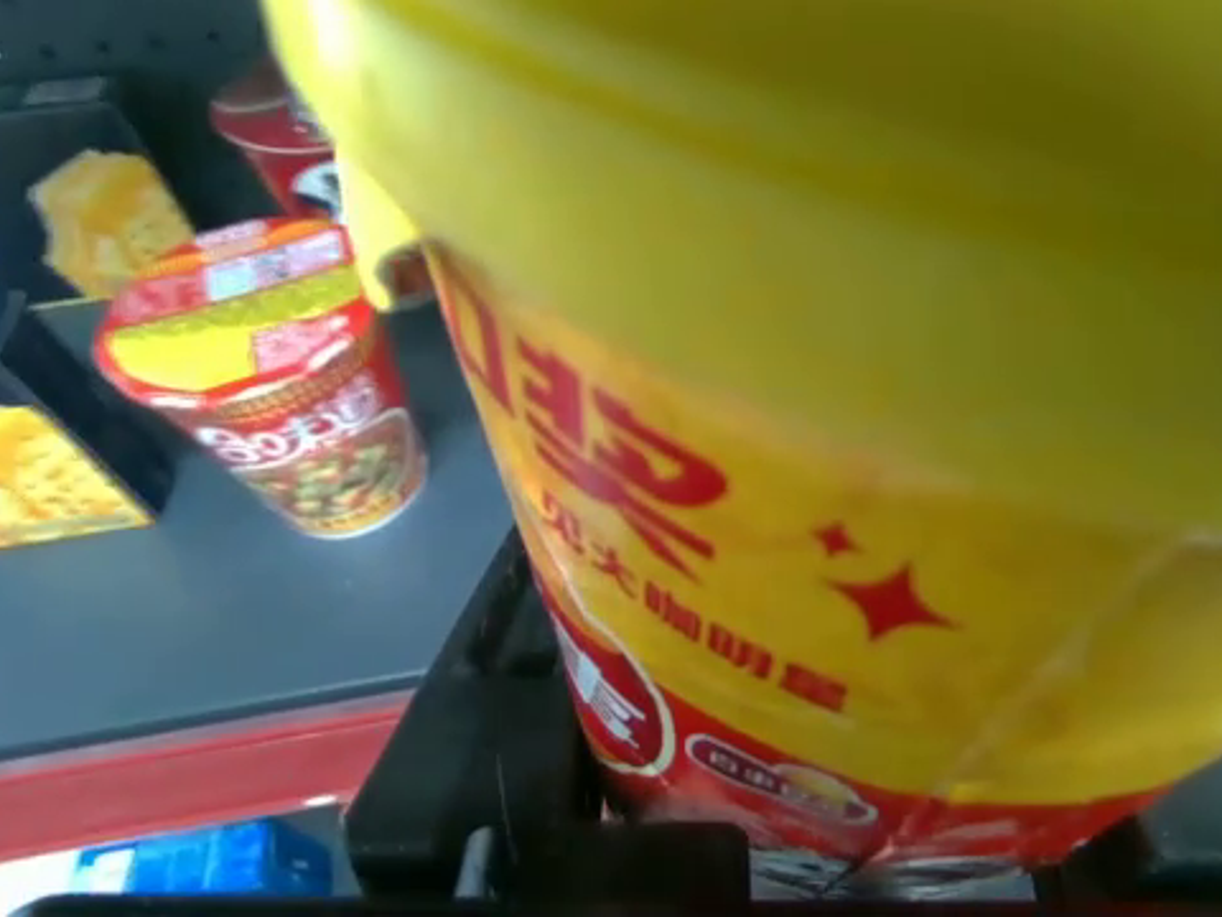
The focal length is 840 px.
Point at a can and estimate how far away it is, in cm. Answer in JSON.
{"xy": [243, 342], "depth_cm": 27.1}
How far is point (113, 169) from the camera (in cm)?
37.9
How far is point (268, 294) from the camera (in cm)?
28.4
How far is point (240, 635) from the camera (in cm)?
32.2
